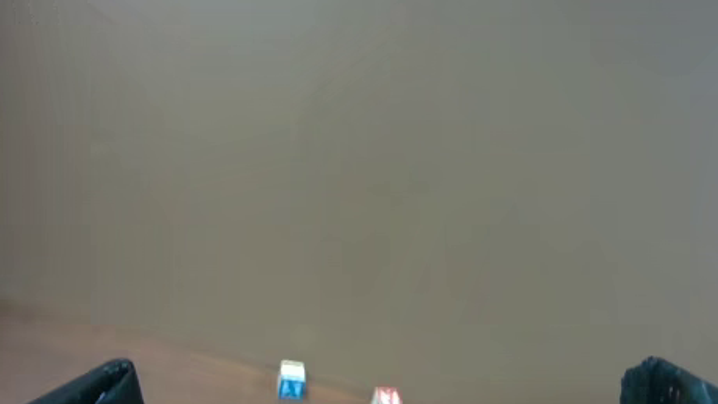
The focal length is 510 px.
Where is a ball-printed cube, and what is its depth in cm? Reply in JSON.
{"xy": [291, 382], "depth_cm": 62.6}
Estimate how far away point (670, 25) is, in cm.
56.5
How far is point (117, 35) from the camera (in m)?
0.575
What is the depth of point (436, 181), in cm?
60.8
